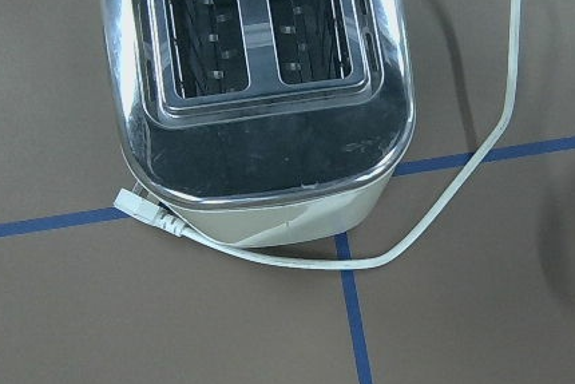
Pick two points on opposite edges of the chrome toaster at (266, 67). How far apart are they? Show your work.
Physical size ≈ 14.8 cm
Endpoints: (112, 85), (407, 52)
Apparent size = sqrt((407 - 112)^2 + (85 - 52)^2) = 297 px
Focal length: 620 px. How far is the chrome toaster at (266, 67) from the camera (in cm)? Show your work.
Depth = focal length * physical size / apparent size = 620 * 14.8 / 297 = 30.9 cm
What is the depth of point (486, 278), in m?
0.487
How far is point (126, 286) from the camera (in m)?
0.471
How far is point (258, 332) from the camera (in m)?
0.471
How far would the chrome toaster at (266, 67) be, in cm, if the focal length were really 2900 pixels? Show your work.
Depth = focal length * physical size / apparent size = 2900 * 14.8 / 297 = 144.5 cm
